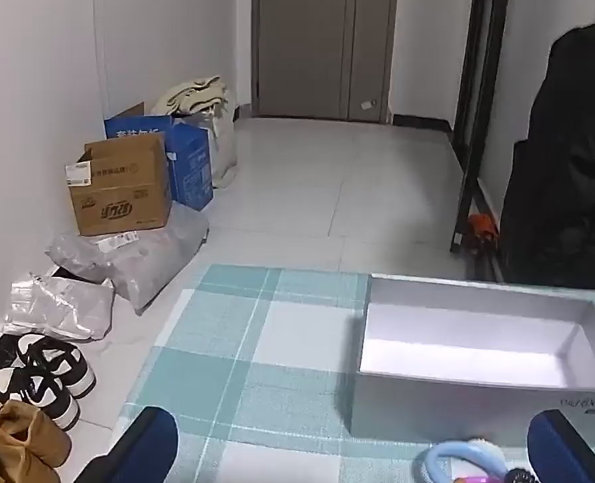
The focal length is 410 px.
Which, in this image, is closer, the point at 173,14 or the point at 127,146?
the point at 127,146

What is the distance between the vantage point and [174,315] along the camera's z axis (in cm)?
34.7

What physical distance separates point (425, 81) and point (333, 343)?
2.37 m

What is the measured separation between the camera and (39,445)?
1.898 feet

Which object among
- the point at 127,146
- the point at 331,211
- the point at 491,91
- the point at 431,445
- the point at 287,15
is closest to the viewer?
the point at 431,445

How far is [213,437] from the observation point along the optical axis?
0.797 feet

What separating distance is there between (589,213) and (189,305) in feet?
1.65

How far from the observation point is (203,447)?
0.24 m

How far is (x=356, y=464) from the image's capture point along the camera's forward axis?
224 millimetres

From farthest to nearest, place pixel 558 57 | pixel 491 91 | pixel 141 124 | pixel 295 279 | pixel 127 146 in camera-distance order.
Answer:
1. pixel 141 124
2. pixel 127 146
3. pixel 491 91
4. pixel 558 57
5. pixel 295 279

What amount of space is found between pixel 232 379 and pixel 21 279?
2.905ft

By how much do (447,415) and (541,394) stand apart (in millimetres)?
59

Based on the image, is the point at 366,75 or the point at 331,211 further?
the point at 366,75

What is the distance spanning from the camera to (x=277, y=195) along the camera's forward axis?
157.8 centimetres

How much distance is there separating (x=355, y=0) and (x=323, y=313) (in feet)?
7.71

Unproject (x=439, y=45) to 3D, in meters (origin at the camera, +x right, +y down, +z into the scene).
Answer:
(0.796, -1.201, 2.161)

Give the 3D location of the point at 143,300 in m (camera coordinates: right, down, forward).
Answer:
(-0.393, 0.138, 0.987)

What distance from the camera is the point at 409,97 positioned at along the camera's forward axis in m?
2.38

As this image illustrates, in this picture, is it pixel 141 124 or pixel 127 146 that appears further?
pixel 141 124

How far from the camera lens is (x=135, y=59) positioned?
52.74 inches

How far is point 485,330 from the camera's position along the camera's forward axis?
29.3cm

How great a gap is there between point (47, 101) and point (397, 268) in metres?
1.11

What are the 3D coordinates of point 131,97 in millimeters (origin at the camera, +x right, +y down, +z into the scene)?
(-620, -544, 1370)
